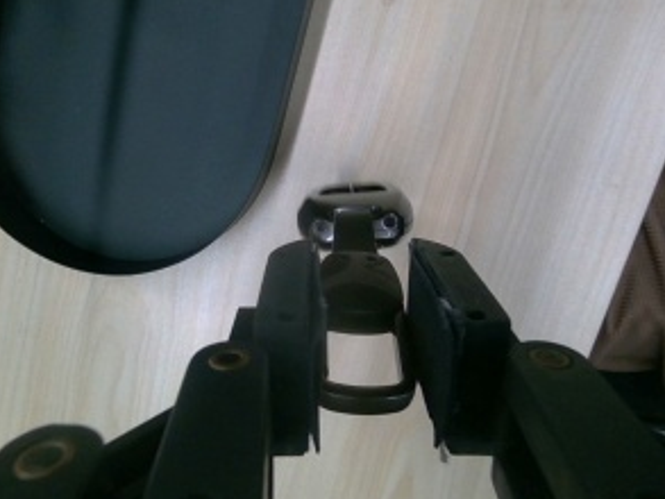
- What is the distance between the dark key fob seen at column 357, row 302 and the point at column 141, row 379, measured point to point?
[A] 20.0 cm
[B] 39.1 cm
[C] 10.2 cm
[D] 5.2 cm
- A
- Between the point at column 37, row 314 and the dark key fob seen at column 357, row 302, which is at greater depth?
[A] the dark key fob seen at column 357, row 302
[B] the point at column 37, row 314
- B
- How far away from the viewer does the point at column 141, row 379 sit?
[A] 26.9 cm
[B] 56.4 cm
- A
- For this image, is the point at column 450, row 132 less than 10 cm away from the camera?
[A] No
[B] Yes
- A
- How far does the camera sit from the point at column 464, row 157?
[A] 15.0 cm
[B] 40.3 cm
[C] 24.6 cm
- C
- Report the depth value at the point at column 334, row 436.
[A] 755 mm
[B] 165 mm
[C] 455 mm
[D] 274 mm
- D
